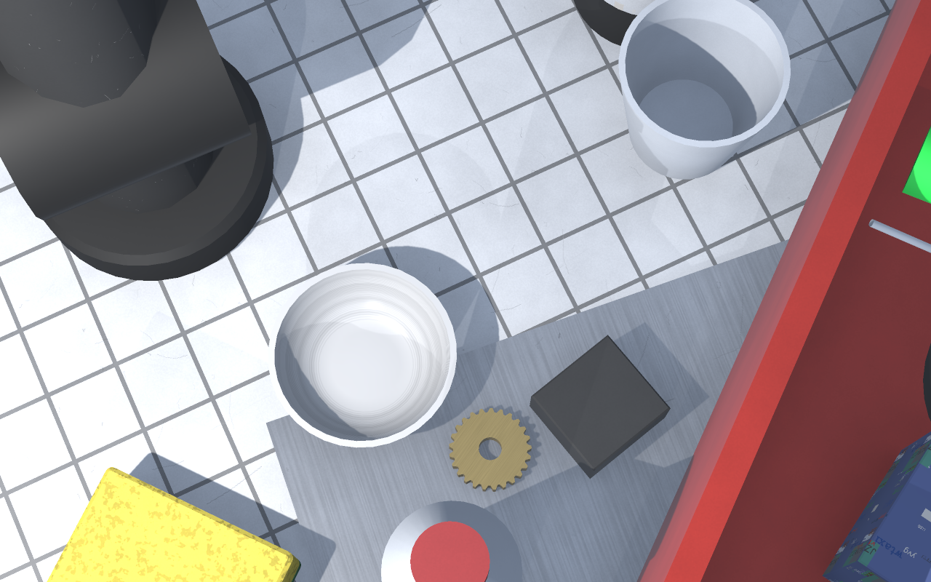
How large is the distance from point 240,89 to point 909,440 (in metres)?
0.358

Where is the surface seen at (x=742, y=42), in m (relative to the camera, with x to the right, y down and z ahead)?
(0.130, -0.116, 0.761)

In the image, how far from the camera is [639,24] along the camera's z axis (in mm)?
738

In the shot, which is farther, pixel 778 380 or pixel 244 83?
pixel 244 83

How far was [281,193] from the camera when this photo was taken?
31.46 inches

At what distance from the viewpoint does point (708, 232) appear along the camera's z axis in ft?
2.601

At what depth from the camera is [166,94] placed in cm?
65.7

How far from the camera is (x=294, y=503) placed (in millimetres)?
758

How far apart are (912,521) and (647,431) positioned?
0.437 ft

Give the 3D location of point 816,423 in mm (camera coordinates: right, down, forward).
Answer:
(165, 63, 765)

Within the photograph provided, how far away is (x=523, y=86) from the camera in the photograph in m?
0.813

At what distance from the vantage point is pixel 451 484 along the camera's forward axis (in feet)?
2.492

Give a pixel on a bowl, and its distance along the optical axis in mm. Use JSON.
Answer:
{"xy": [362, 355], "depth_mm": 772}

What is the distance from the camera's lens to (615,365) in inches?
29.42

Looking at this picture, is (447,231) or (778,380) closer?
(778,380)

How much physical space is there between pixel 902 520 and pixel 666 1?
0.828ft

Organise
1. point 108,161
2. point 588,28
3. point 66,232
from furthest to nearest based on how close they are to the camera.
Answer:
point 588,28, point 66,232, point 108,161

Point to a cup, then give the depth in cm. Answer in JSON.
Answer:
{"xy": [700, 82], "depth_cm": 80.8}

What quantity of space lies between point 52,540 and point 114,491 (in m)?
0.055
